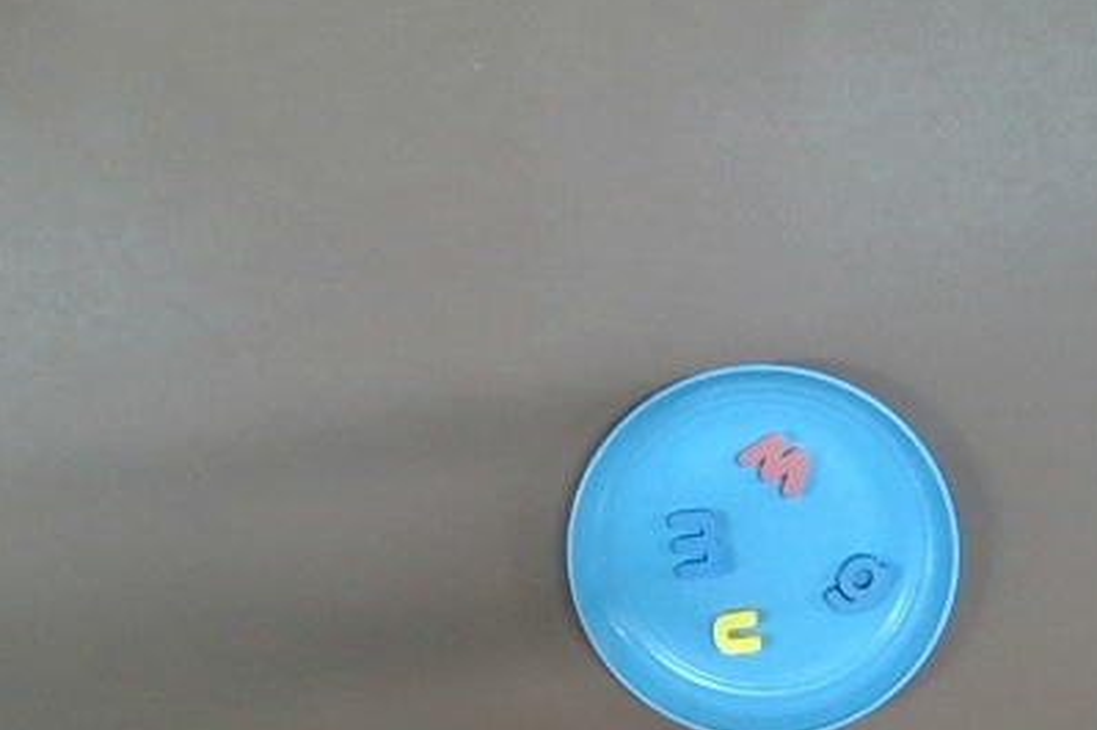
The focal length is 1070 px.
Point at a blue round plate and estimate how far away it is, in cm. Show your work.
Position in the image: (764, 524)
Edge pixels: (569, 552), (957, 552)
Apparent span = 957 - 569 = 388 px
True span ≈ 19.7 cm
Distance from the camera = focal length * true span / apparent span = 1070 * 19.7 / 388 = 54.3 cm
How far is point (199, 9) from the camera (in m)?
0.516
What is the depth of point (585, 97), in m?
0.513
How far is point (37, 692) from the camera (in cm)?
61.9
